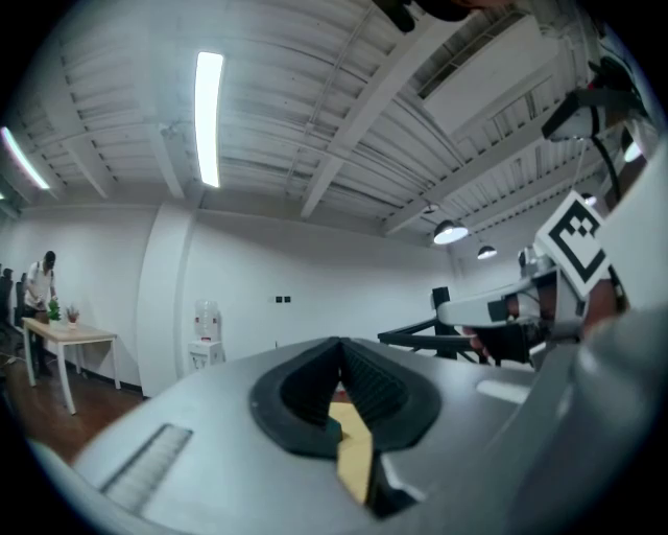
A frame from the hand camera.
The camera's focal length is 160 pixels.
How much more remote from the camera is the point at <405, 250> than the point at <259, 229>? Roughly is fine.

The point at <405, 250> sits 1.4m further back.

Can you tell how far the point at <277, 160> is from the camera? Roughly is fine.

About 1.6m from the camera.

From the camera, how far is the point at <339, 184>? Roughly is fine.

About 2.1m.

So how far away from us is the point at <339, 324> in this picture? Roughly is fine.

I'd estimate 2.2m.

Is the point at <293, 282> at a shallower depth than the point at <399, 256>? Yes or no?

Yes

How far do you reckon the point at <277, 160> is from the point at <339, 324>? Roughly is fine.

Roughly 2.3m.

